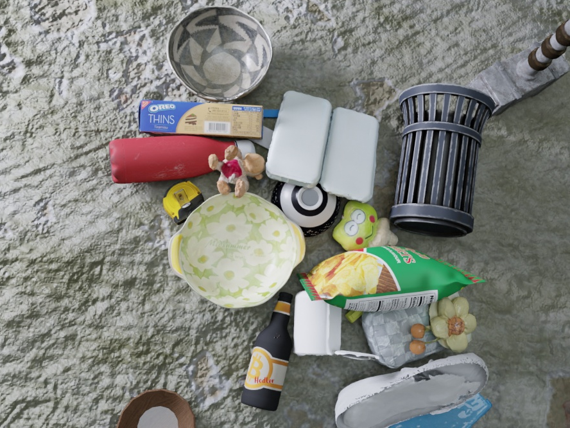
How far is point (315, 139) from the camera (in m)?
0.998
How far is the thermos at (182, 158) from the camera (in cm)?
98.7
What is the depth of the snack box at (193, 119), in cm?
100.4
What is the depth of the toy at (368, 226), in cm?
101.9
